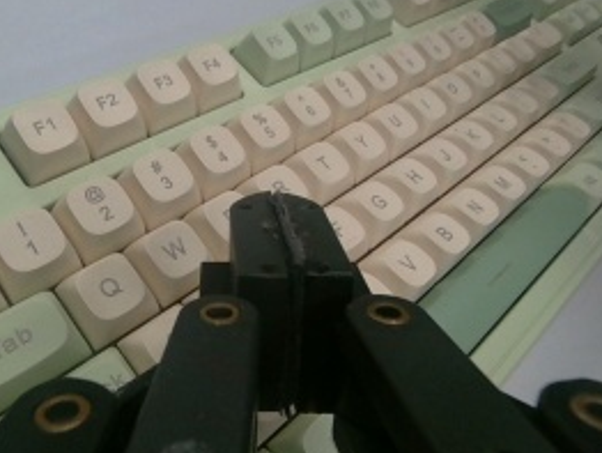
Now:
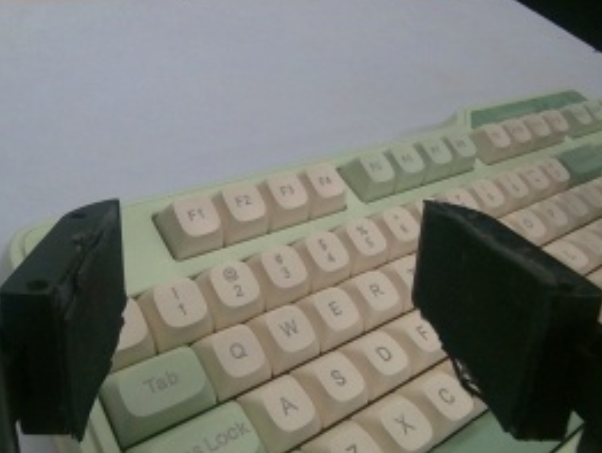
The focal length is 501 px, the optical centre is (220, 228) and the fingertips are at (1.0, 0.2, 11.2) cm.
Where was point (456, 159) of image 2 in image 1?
[369, 24]
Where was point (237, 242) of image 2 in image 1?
[109, 153]
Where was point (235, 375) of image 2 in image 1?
[108, 318]
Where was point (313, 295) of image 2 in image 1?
[205, 204]
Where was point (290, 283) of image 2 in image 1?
[173, 195]
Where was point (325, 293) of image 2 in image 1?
[218, 200]
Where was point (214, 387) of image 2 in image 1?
[85, 335]
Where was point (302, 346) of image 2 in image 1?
[191, 267]
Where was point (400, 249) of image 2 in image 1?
[309, 135]
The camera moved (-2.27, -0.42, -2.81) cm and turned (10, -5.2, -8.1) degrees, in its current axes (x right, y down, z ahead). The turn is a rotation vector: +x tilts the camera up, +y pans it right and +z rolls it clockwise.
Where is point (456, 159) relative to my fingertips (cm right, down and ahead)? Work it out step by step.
In image 1: (369, 24)
Lens distortion: small
Without the rotation = (369, 24) rotated by (-10, 5.2, 8.1) degrees = (432, 140)
Disparity in x = 432 - 456 = -24 px
Pixels from centre = 432 - 220 = 212 px
Depth = (focal length · move right - pixels from centre · move ahead) / disparity = (501 · (-2.27) - 212 · (-2.81)) / (-24) = (-1137.27 - (-595.72)) / (-24) = -541.55 / (-24) = 22.6 cm
Right of the camera = (x - centre x) · depth / focal length = (456 - 220) · 22.6 / 501 = 10.6 cm
Down from the camera = (y - centre y) · depth / focal length = (159 - 228) · 22.6 / 501 = -3.1 cm
From the fingertips = (right, down, depth) - fingertips = (10.6, -3.1, 22.6) - (1.0, 0.2, 11.2) = (9.6, -3.3, 11.4) cm
Between the fingers? no
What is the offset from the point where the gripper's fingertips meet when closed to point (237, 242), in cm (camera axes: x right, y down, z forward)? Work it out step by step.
In image 1: (109, 153)
Lens distortion: small
Without the rotation = (109, 153) rotated by (-10, 5.2, 8.1) degrees = (162, 230)
Disparity in x = 162 - 237 = -75 px
Pixels from centre = 162 - 220 = -58 px
Depth = (focal length · move right - pixels from centre · move ahead) / disparity = (501 · (-2.27) - (-58) · (-2.81)) / (-75) = (-1137.27 - 162.98) / (-75) = -1300.25 / (-75) = 17.3 cm
Right of the camera = (x - centre x) · depth / focal length = (237 - 220) · 17.3 / 501 = 0.6 cm
Down from the camera = (y - centre y) · depth / focal length = (242 - 228) · 17.3 / 501 = 0.5 cm
From the fingertips = (right, down, depth) - fingertips = (0.6, 0.5, 17.3) - (1.0, 0.2, 11.2) = (-0.4, 0.3, 6.1) cm
Between the fingers? no
